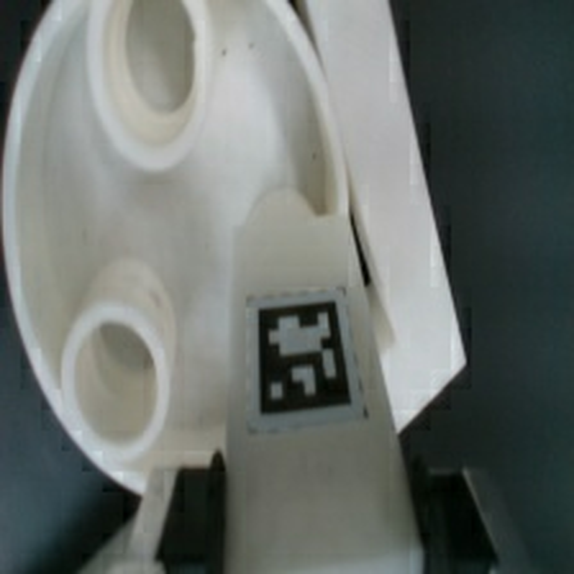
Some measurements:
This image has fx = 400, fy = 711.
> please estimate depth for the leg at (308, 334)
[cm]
The leg at (308, 334) sits about 8.8 centimeters away.
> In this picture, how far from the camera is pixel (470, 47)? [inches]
I'd say 5.9 inches.
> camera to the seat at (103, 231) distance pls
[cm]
Its depth is about 14.2 centimeters.
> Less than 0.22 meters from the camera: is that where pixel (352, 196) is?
Yes
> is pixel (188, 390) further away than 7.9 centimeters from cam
Yes
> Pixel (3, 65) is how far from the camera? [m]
Approximately 0.130 meters.
